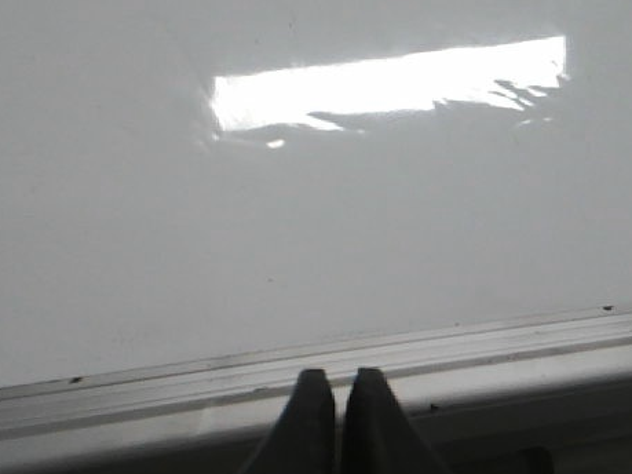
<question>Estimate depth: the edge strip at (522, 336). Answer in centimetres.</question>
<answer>About 18.5 centimetres.</answer>
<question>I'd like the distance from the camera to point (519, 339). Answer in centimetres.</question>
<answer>About 18.4 centimetres.</answer>
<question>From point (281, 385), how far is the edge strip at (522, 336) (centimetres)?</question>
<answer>About 6.7 centimetres.</answer>
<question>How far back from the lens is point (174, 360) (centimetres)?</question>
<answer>About 17.4 centimetres.</answer>
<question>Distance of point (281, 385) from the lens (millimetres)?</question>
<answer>About 173 millimetres.</answer>
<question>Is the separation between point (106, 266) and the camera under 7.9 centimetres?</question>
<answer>Nope.</answer>
